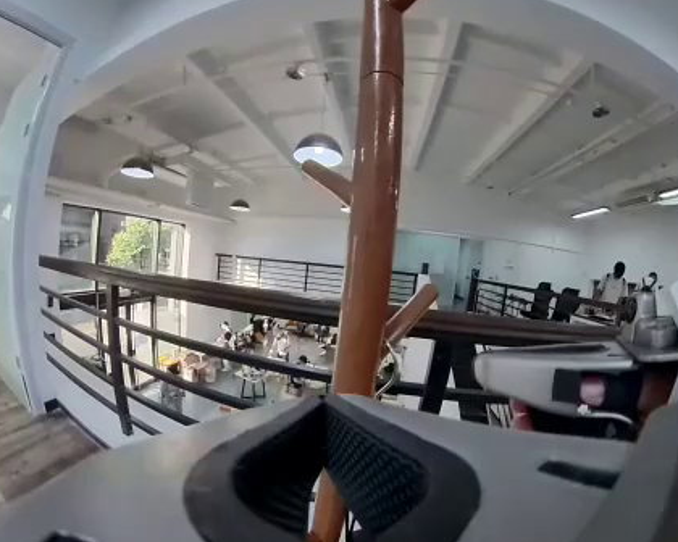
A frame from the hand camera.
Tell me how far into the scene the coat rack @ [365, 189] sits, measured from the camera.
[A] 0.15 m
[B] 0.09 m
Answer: [A]
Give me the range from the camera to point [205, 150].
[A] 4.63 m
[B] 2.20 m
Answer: [A]
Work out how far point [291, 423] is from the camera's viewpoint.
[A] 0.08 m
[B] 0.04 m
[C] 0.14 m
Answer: [A]
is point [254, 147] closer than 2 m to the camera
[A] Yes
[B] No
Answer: [B]
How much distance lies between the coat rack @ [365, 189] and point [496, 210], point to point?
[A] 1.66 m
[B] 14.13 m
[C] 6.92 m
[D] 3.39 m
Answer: [C]
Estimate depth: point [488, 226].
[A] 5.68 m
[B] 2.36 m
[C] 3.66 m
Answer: [A]
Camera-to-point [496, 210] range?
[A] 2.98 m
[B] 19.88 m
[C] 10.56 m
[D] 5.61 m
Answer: [D]
